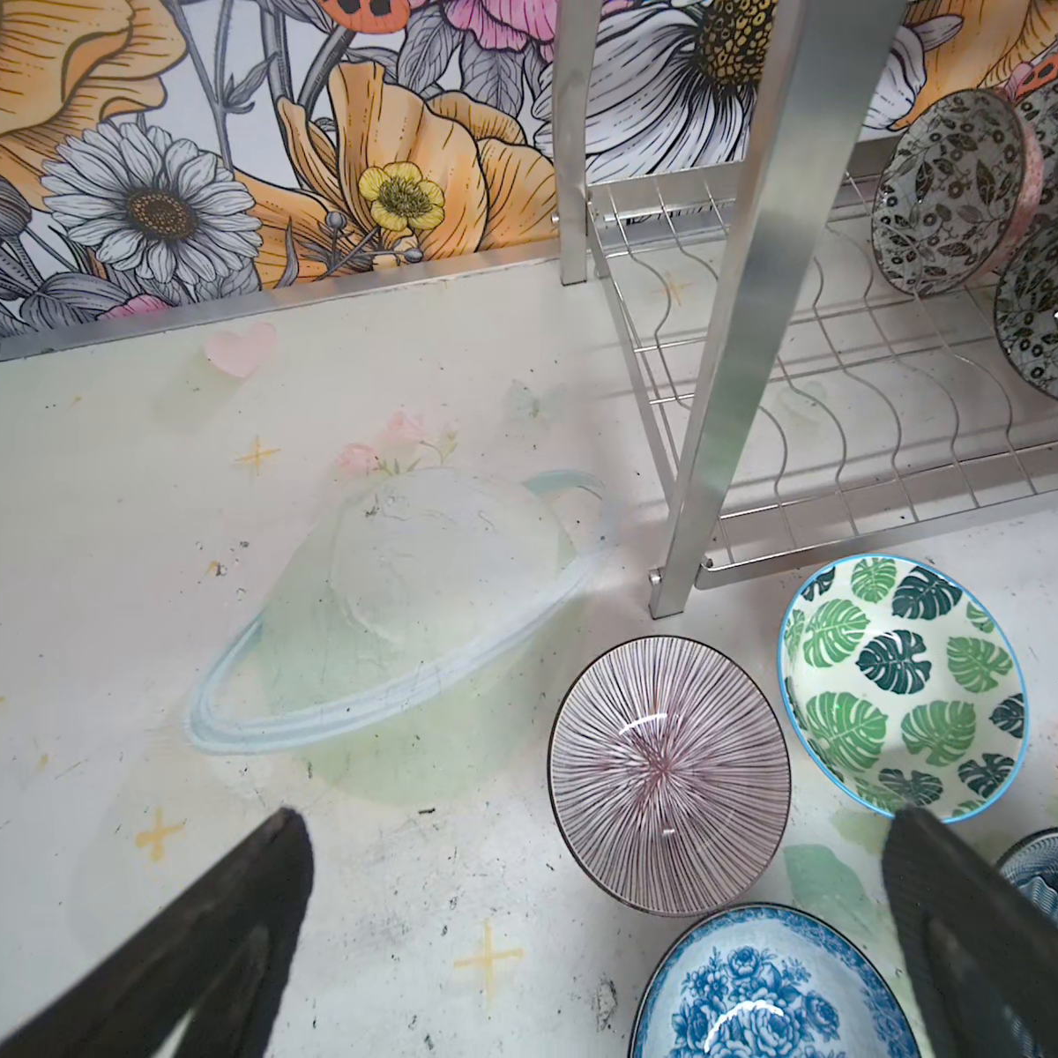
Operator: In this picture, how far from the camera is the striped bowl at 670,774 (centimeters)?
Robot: 31.8 centimeters
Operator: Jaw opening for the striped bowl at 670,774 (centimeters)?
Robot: 11.4 centimeters
